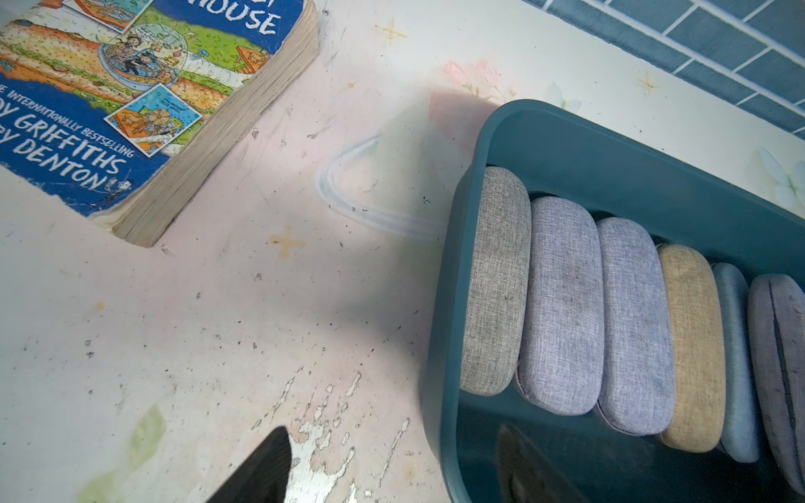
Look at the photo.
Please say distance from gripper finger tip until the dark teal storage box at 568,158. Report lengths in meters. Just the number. 0.225
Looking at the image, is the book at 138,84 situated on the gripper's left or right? left
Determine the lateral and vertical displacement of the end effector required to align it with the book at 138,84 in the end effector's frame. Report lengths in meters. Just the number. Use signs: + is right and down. (-0.158, -0.103)
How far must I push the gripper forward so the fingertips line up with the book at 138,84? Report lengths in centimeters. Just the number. 14.0
